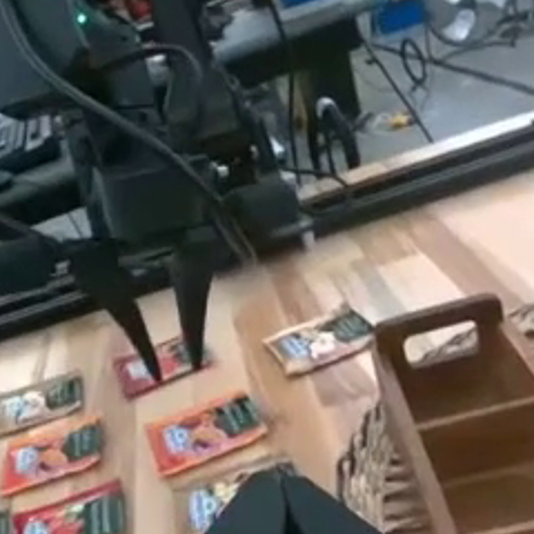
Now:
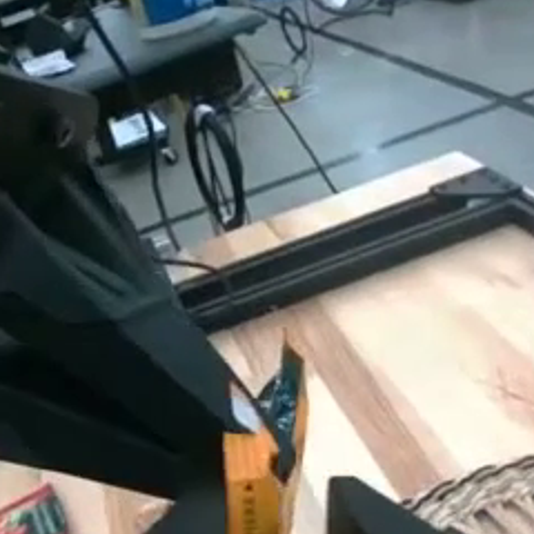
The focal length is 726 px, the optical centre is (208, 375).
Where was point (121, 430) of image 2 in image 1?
moved
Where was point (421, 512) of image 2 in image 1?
[510, 322]
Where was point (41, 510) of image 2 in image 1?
[185, 345]
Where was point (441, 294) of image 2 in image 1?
out of view
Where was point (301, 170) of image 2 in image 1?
hidden
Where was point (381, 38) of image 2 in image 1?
[503, 68]
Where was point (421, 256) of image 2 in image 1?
[522, 173]
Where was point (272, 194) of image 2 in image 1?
hidden
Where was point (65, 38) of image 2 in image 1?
[208, 24]
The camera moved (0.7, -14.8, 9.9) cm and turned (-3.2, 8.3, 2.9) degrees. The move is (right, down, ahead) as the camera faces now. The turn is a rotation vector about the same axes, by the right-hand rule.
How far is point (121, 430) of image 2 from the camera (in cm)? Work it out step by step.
Match in image 1: it moved, so can't triangulate
Depth by eye ≈ 11.4 cm
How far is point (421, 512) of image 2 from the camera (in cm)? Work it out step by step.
Match in image 1: (510, 322)
Lens distortion: small
Corrected for the turn = (510, 322) rotated by (3.2, -8.3, -2.9) degrees = (390, 272)
Parallax in y = 272 − 512 = -240 px
Pixels from centre = 272 − 375 = -103 px
Depth = (focal length × move down − pixels from centre × move ahead) / parallax = (726 × (-14.8) − (-103) × 9.9) / (-240) = (-10744.8 − (-1019.7)) / (-240) = -9725.1 / (-240) = 40.5 cm
